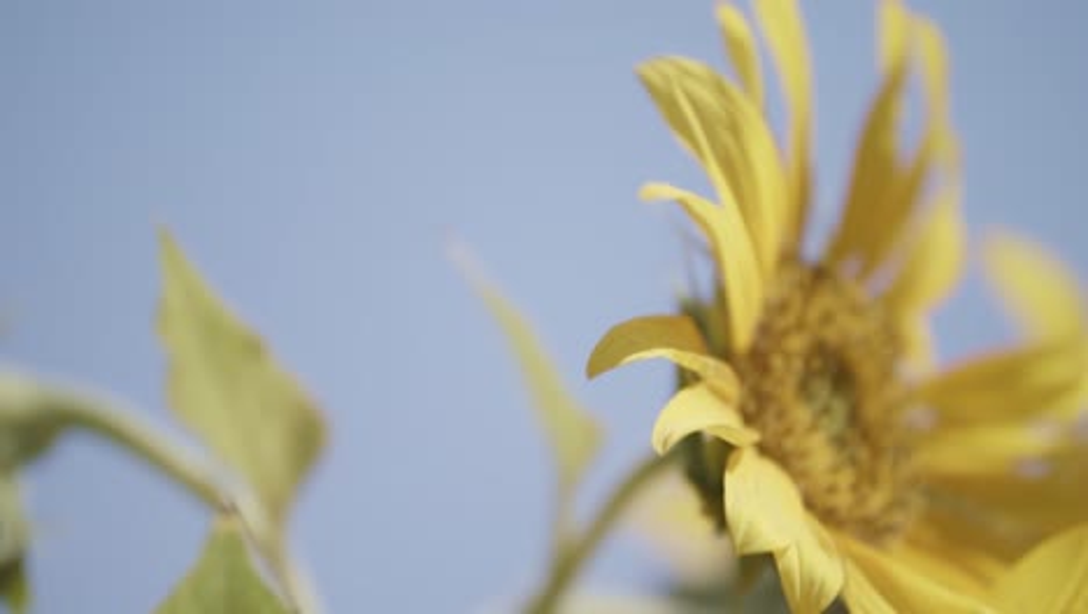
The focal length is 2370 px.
i need the depth for the green leaf at [233, 389]
Use centimetres. Roughly is fine.
Answer:
72 centimeters
Report the depth value at the yellow petal at [726, 145]. Use centimetres. Roughly is fine.
Answer:
61 centimeters
How far apart are the yellow petal at [726, 145] and the green leaf at [233, 389] in real space, point to point in centimetres? Roughly is fine.
Answer:
19 centimeters
Need to know if the curled yellow petal at [724, 256] is further from the camera than the sunflower center disc at [831, 403]. Yes or no?
Answer:
no
Measure the straight-line distance from the curled yellow petal at [724, 256] to the sunflower center disc at [831, 403]. Use centimetres. Roughly is fine.
Answer:
15 centimeters
what is distance of the surface at [1024, 426] to the camera
Use centimetres. Roughly is fine.
Answer:
80 centimeters
Any idea how far the surface at [1017, 384] is from the surface at [184, 468] in centimetres? Roughly is fine.
Answer:
28 centimeters
